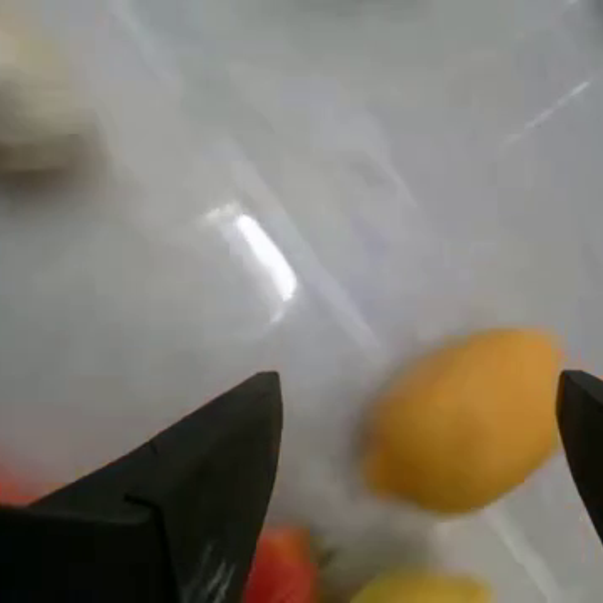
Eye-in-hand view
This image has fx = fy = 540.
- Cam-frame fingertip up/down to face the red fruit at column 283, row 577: down
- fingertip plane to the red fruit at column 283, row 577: 32 mm
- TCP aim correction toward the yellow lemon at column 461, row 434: 18 mm to the right, 38 mm down
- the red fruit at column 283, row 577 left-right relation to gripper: left
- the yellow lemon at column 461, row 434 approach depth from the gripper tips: 43 mm
